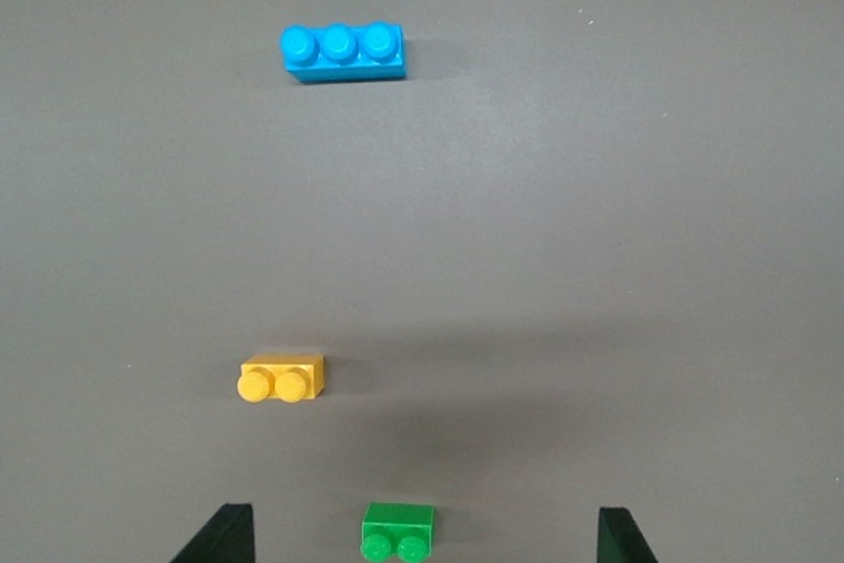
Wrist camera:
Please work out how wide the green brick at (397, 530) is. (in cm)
6cm.

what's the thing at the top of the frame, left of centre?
It's a blue toy building brick.

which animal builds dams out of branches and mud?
The beaver

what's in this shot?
Three toy bricks, one blue, one yellow and one green, lie spread out on a plain grey surface, with two dark gripper fingers at the bottom edge.

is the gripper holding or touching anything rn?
No, the gripper is open and isn't holding or touching anything.

